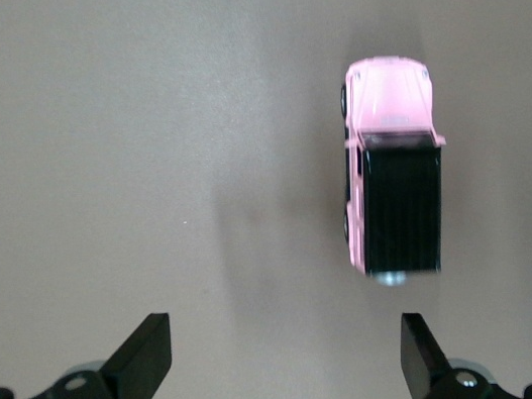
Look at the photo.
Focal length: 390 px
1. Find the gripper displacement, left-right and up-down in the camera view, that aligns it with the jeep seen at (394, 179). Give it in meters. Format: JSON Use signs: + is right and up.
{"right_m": 0.048, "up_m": 0.058}
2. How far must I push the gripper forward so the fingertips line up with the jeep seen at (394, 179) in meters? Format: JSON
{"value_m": 0.018}
